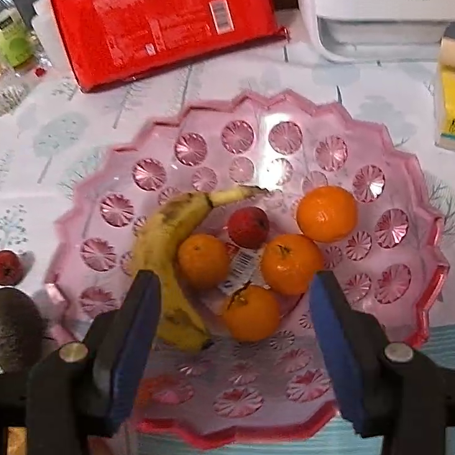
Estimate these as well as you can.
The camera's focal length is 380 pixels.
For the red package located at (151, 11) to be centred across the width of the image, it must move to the right.
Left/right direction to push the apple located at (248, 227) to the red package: left.
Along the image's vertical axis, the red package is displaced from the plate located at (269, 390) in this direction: up.
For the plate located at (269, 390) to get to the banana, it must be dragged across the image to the left.
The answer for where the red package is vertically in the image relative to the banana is up.
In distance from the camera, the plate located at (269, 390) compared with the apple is closer.
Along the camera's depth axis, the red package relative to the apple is farther.
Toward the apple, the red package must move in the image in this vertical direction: down.
